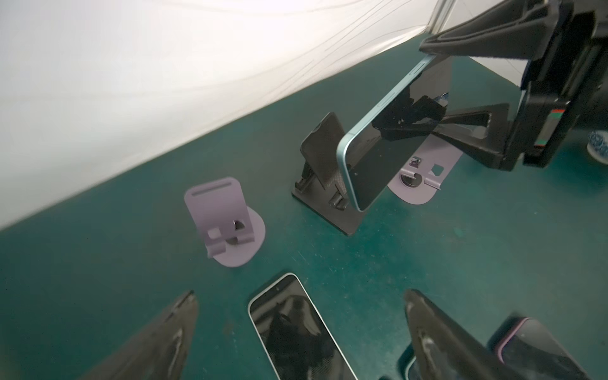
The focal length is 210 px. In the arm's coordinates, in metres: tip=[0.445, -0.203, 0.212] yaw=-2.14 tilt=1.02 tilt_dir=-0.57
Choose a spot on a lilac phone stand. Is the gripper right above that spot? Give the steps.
Lilac phone stand: pixel (231, 227)
Spot straight below the gripper: (300, 316)
Gap right in the picture ≈ -0.082 m
Gap up in the picture ≈ 0.087 m
Picture right, in the arm's axes = (cos(yaw), sin(yaw)) = (cos(-2.14), sin(-2.14)) = (-0.539, -0.842)
Picture up, in the arm's axes = (-sin(yaw), cos(yaw)) = (0.842, -0.539)
Move = gap right × picture right + gap up × picture up = -0.082 × (-0.539, -0.842) + 0.087 × (0.842, -0.539) = (0.117, 0.022) m
Target = tip + move = (0.445, -0.203) + (0.117, 0.022) = (0.562, -0.181) m
Distance to move = √(0.117² + 0.022²) = 0.119 m
Lined up (within 0.02 m)? 0.119 ≥ 0.02, so no
